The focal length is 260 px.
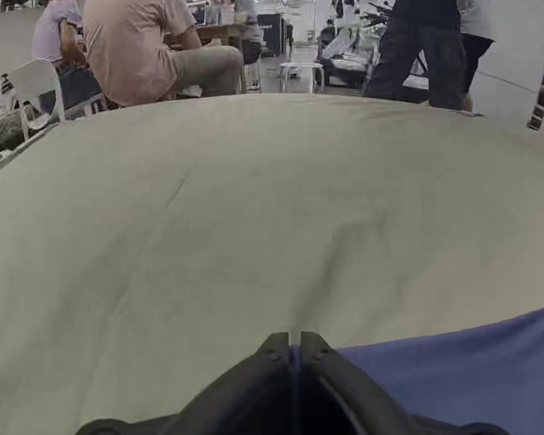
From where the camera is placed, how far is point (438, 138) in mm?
436

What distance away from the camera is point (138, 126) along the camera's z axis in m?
0.548

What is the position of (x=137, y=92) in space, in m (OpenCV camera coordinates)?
(-0.615, -0.561, 1.018)

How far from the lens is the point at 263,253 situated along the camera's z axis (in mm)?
217

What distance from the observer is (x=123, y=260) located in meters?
0.213

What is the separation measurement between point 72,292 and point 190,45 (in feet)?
4.195

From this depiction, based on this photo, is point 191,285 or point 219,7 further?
point 219,7

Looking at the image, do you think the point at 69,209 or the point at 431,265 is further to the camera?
the point at 69,209

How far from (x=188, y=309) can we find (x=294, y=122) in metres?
0.414

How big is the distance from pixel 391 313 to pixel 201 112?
0.582m

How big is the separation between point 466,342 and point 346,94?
10.324ft

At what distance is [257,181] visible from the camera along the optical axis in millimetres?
311

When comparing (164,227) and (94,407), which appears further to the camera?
(164,227)

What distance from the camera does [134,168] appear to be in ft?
1.192

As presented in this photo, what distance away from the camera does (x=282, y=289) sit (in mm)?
187

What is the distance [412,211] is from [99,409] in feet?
1.053

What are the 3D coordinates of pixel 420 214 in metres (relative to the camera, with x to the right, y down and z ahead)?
(0.158, -0.004, 0.252)

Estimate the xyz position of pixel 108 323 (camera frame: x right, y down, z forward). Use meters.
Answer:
(-0.123, 0.077, 0.163)

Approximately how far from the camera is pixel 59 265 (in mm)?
208

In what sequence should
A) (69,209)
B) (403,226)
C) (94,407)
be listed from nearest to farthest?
(94,407) < (403,226) < (69,209)

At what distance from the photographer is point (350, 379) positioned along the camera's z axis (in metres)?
0.072

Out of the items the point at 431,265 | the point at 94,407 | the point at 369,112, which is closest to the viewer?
the point at 94,407

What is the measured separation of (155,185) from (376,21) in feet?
10.765
